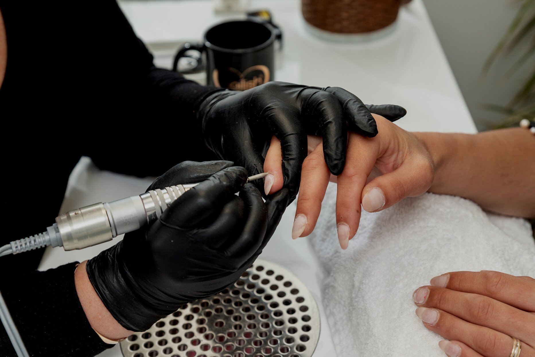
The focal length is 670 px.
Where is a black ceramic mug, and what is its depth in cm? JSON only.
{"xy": [237, 54], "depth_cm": 65.8}
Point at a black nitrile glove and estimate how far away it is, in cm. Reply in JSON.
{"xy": [287, 123], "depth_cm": 52.2}
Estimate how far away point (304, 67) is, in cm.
81.7
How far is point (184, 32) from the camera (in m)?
0.87
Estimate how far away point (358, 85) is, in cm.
77.9
